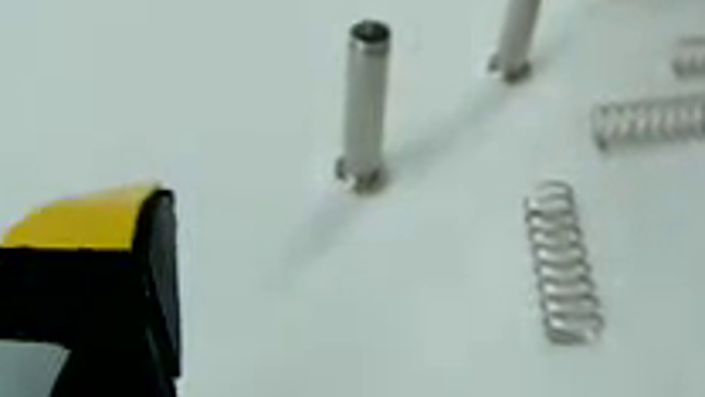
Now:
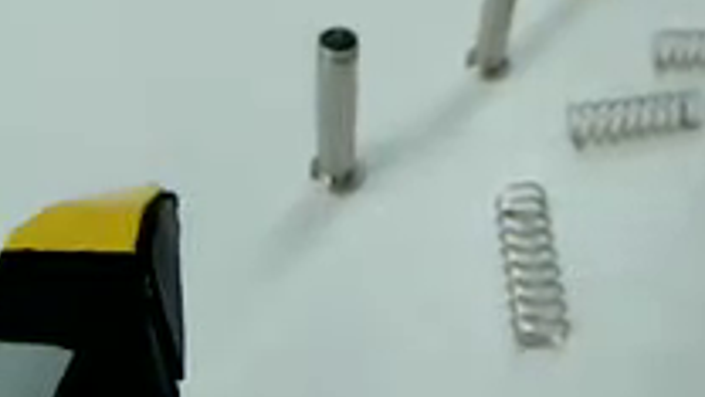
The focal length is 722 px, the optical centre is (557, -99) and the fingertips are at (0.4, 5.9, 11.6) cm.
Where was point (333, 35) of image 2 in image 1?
[365, 28]
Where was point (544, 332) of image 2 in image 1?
[575, 329]
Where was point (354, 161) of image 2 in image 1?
[380, 160]
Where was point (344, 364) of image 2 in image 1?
[369, 361]
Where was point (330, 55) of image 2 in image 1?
[362, 48]
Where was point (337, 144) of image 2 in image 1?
[364, 142]
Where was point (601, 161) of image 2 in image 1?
[625, 162]
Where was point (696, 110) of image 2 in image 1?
out of view
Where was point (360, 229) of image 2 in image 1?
[386, 227]
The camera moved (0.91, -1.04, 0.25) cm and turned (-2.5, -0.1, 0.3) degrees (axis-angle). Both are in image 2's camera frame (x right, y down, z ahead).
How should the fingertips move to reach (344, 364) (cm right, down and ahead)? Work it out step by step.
In image 1: (369, 361)
Lens distortion: too large to triangulate
Depth ≈ 15.2 cm
Right of the camera ≈ -5.5 cm
Down from the camera ≈ 11.9 cm
Offset = (right, down, depth) - fingertips = (-5.5, 11.9, 15.2) - (0.4, 5.9, 11.6) = (-5.9, 6.0, 3.6) cm
Would closing now pinch that exact spot? no
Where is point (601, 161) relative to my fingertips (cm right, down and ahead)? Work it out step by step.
In image 1: (625, 162)
Lens distortion: small
Without the rotation = (625, 162) rotated by (2.5, 0.1, -0.3) degrees = (627, 127)
Parallax in y = 127 - 161 = -34 px
Pixels from centre = 127 - (-99) = 226 px
Depth = (focal length * move down - pixels from centre * move ahead) / parallax = (722 * (-1.04) - 226 * 0.25) / (-34) = (-750.88 - 56.5) / (-34) = -807.38 / (-34) = 23.7 cm
Right of the camera ≈ 1.5 cm
Down from the camera ≈ 9.0 cm
Offset = (right, down, depth) - fingertips = (1.5, 9.0, 23.7) - (0.4, 5.9, 11.6) = (1.1, 3.1, 12.1) cm
Would closing now pinch that exact spot? no
